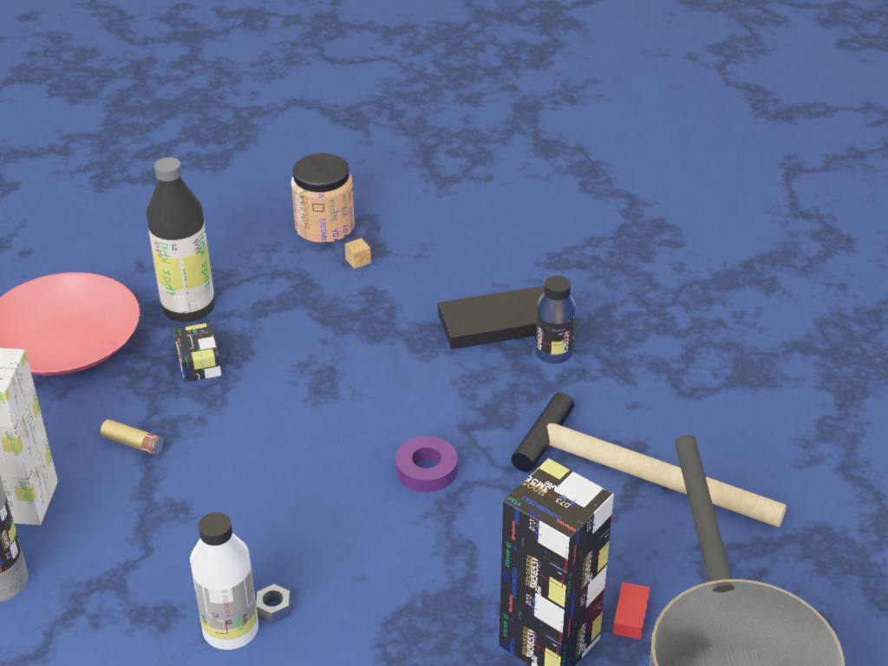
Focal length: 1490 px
Would you say the point at [474, 331] is behind the point at [75, 54], depth-wise, from the camera's view? Reply YES or NO. NO
Taking depth into account, what's the distance between the box at [197, 352] and the bottle at [179, 246]? Measure in m. approximately 0.13 m
Is the point at [684, 637] nearer the camera than the bottle at [179, 246], or is it the reverse? the point at [684, 637]
Which would the camera see as farther away: the point at [556, 133] or the box at [197, 352]? the point at [556, 133]
Which of the point at [32, 583] and the point at [761, 207] is at the front, depth-wise? the point at [32, 583]
